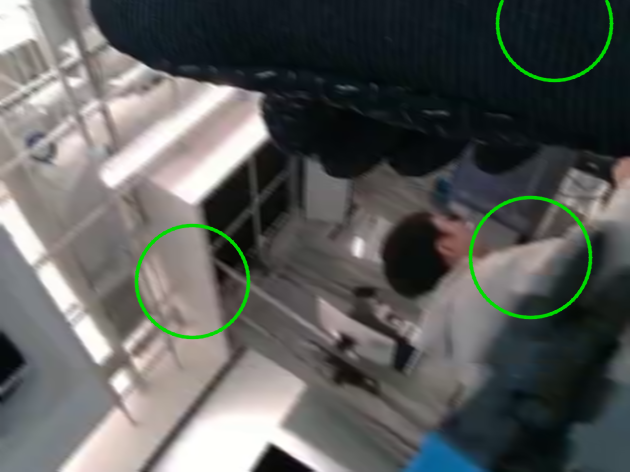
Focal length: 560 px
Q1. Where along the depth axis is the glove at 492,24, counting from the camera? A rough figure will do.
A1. Approximately 0.06 m.

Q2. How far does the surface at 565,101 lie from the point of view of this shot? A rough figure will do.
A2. Approximately 0.06 m.

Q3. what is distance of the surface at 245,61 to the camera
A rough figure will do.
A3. Approximately 0.08 m.

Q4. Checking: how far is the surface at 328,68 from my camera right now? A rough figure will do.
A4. Approximately 0.08 m.

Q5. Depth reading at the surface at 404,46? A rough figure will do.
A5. Approximately 0.07 m.

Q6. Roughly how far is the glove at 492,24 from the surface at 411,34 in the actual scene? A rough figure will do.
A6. Approximately 0.01 m.

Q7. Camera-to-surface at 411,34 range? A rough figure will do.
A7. Approximately 0.07 m.

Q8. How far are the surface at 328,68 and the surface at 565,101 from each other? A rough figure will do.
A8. Approximately 0.03 m.

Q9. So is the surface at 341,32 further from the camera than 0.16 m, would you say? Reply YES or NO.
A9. NO.

